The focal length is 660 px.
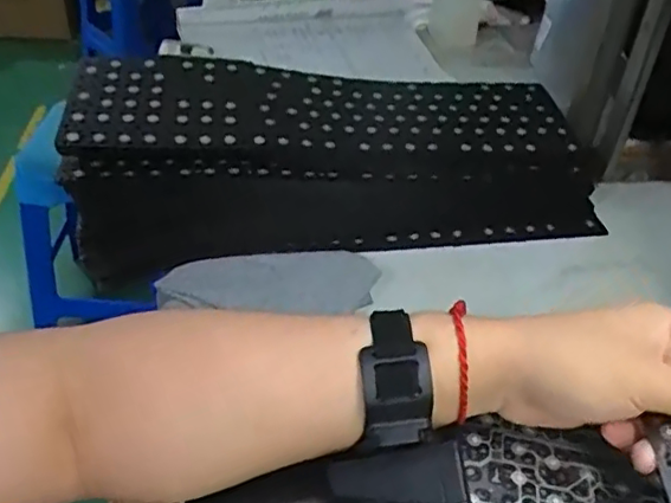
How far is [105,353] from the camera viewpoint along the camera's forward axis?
350 millimetres

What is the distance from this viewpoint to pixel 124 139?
20.85 inches

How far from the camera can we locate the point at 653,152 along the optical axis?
0.69 meters

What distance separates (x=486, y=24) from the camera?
93.9cm

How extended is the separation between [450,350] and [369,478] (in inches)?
3.08

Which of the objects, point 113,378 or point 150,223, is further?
point 150,223

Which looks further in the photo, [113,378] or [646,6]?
[646,6]

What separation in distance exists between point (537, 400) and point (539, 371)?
0.074 ft

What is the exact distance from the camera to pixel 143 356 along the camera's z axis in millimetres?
348

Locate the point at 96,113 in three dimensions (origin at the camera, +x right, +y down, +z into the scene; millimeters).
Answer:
(-194, -112, 538)

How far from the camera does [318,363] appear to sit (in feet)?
1.13

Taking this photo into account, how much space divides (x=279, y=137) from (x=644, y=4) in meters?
0.34

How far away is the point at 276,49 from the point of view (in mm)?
876

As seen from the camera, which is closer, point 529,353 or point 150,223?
point 529,353

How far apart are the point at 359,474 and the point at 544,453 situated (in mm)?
114

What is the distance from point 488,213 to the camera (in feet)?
1.90

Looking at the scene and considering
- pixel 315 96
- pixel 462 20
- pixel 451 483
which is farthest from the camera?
pixel 462 20

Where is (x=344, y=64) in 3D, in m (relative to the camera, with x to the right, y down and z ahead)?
(0.013, -0.248, 0.875)

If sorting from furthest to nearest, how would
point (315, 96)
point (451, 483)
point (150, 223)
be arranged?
point (315, 96) → point (150, 223) → point (451, 483)

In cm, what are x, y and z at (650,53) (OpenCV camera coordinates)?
(27.5, -17.2, 57.3)

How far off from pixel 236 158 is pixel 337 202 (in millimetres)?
91

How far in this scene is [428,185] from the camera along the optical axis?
0.56 meters

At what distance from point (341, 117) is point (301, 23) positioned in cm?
37.6
